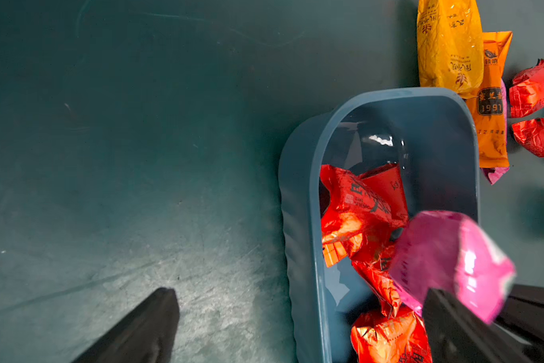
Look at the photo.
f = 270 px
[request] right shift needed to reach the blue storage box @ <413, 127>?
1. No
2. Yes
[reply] 2
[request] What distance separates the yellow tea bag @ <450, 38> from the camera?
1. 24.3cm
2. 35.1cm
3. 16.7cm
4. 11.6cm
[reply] 1
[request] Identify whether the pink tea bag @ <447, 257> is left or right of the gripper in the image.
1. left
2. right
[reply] 2
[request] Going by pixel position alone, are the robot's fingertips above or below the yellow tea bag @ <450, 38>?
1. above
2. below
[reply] 2
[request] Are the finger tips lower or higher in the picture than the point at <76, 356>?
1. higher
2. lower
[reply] 1
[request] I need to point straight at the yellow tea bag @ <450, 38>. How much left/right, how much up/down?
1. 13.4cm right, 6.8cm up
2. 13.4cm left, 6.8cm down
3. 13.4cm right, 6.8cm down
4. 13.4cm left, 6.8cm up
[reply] 1
